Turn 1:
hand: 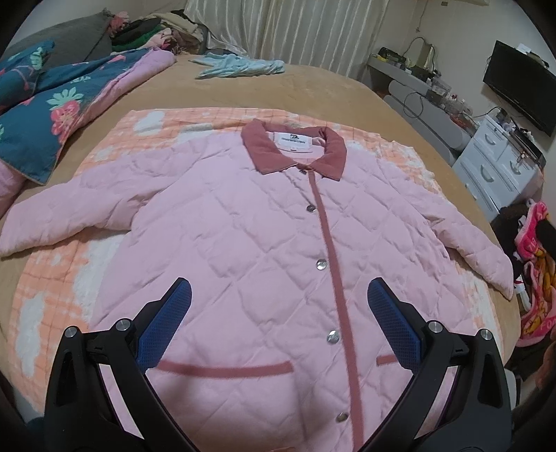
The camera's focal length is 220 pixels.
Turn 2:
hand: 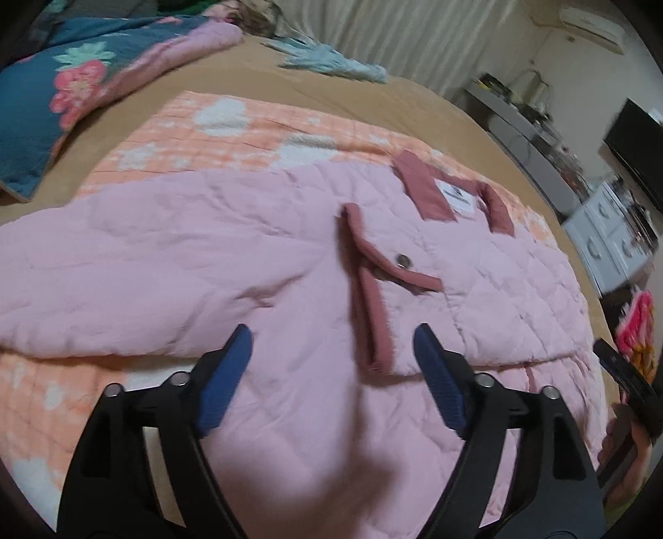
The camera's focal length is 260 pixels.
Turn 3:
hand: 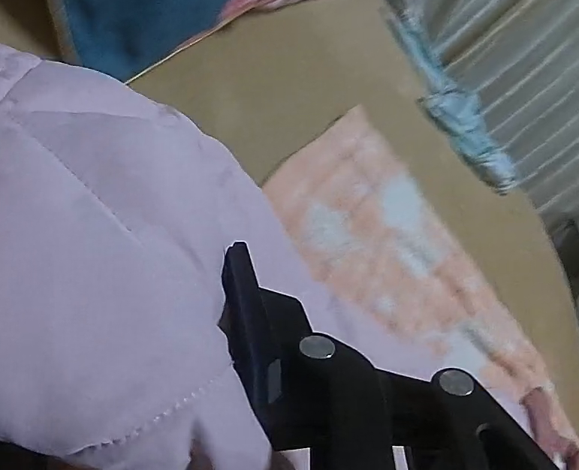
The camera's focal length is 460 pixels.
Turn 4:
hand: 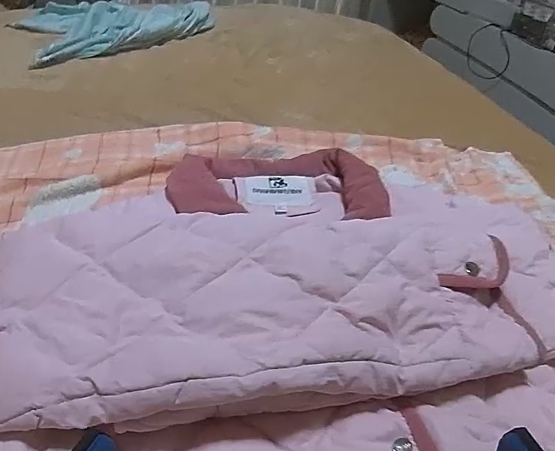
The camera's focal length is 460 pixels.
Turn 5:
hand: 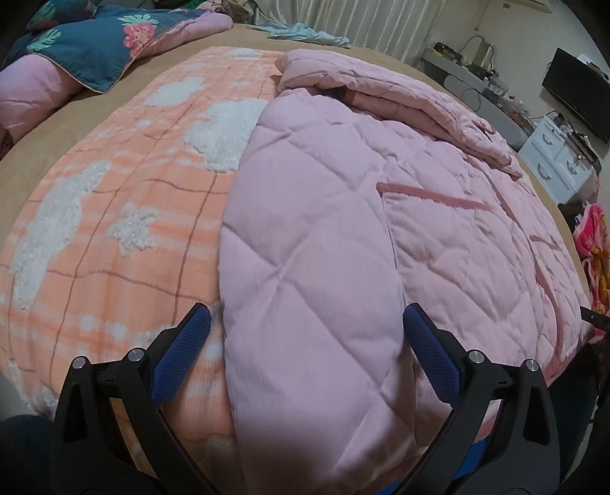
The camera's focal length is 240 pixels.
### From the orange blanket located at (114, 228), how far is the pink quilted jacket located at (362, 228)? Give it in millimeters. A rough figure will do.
145 millimetres

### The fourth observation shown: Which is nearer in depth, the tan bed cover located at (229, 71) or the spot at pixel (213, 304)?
The spot at pixel (213, 304)

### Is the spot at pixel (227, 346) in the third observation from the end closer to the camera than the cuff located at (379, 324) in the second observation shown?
Yes

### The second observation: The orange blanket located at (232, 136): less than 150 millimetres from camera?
No

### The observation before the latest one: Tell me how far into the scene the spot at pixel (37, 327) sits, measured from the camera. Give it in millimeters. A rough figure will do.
263 millimetres

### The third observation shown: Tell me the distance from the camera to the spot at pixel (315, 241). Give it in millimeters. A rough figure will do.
356 millimetres

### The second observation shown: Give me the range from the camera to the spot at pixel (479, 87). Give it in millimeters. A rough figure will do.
1788 millimetres

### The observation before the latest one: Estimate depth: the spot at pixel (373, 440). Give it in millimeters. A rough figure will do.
275 millimetres

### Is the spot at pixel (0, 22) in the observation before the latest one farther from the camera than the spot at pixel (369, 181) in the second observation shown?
Yes

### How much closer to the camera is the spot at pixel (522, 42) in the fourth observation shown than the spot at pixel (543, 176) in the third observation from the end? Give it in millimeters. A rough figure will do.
931 millimetres

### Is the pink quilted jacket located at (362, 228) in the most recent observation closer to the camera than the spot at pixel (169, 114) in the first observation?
Yes

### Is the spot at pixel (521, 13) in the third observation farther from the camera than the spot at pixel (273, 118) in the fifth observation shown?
Yes

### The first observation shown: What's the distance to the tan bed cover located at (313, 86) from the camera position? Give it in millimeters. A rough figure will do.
887 millimetres

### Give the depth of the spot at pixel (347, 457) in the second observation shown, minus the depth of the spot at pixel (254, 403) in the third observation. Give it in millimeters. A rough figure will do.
41 millimetres

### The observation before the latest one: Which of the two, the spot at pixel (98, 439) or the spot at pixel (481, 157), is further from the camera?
The spot at pixel (481, 157)

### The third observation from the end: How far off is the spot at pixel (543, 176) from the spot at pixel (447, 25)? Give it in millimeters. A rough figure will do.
1090 millimetres

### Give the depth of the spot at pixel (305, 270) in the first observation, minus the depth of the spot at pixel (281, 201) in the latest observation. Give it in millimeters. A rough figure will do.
150 millimetres

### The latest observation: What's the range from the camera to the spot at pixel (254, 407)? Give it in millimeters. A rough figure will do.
65 millimetres

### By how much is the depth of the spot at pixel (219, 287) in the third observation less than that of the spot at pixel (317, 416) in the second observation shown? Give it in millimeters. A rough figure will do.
28 millimetres

